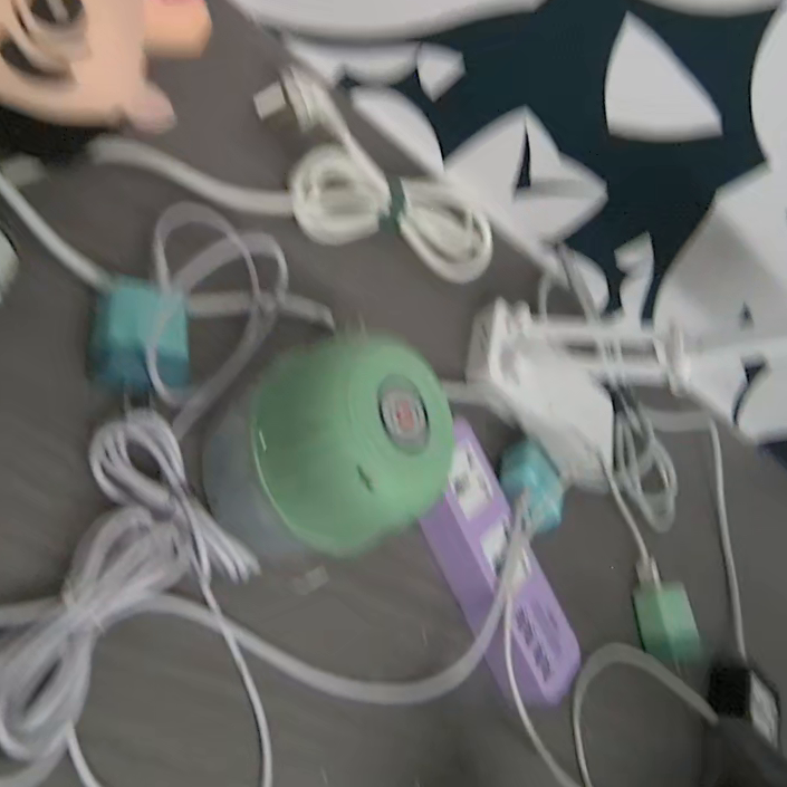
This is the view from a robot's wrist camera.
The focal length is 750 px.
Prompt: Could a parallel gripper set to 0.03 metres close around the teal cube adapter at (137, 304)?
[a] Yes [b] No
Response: b

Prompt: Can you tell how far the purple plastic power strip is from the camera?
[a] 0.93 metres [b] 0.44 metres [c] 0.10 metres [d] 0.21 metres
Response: b

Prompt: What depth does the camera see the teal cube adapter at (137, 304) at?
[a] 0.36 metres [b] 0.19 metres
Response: a

